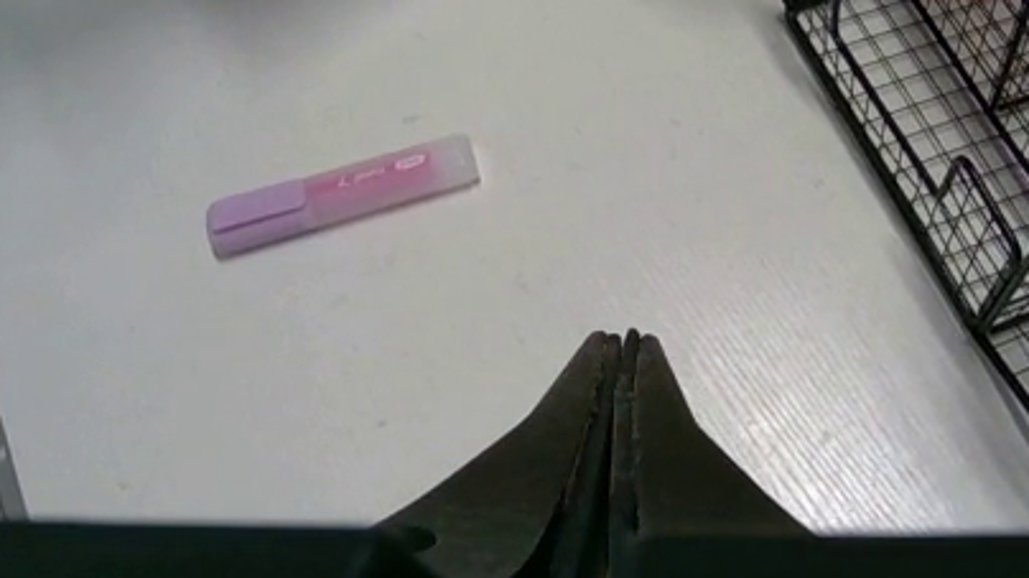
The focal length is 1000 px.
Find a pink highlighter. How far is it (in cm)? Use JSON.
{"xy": [283, 210], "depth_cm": 42.5}
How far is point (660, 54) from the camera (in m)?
0.470
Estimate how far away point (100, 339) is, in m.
0.416
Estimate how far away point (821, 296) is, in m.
0.409
